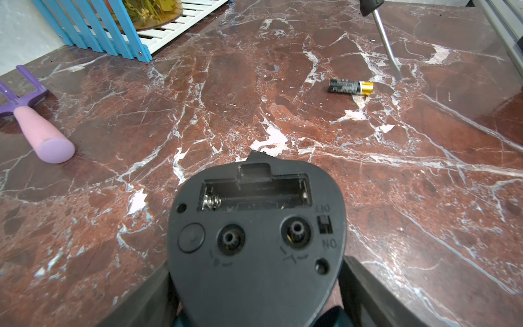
Q1. Two claims: the pink handle is to the left of the battery seen at [358, 87], or the pink handle is to the right of the battery seen at [358, 87], from the camera's view. Which direction appears in the true claim: left or right?
A1. left

Q2. Switching this landscape shot to portrait by rotating it 90 degrees to the left, is the pink handle below or above the battery seen at [358, 87]?
A2. below

Q3. If the image is revealed gradually from the bottom up, which of the pink handle or the battery seen at [358, 87] appears first?
A3. the pink handle

